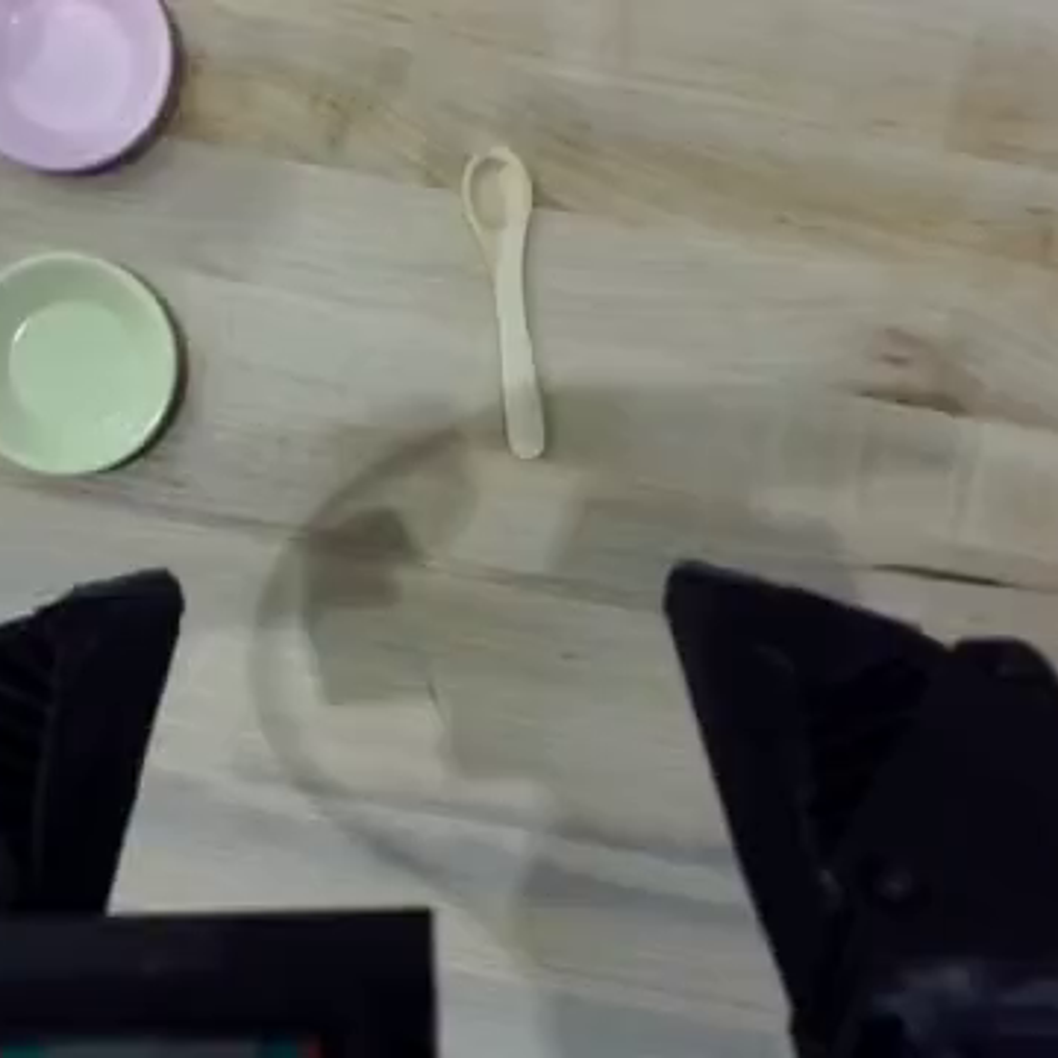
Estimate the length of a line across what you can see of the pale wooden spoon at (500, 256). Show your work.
True size ~ 10.8 cm
Edges: (495, 145), (510, 447)
Apparent size = sqrt((510 - 495)**2 + (447 - 145)**2) = 302 px
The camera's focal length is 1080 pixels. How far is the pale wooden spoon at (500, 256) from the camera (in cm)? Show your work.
Depth = focal length * true size / apparent size = 1080 * 10.8 / 302 = 38.6 cm
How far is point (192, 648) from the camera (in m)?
0.397
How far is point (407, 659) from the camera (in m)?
0.396
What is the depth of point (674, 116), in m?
0.383
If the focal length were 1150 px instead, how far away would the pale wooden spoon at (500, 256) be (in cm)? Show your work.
Depth = focal length * true size / apparent size = 1150 * 10.8 / 302 = 41.1 cm
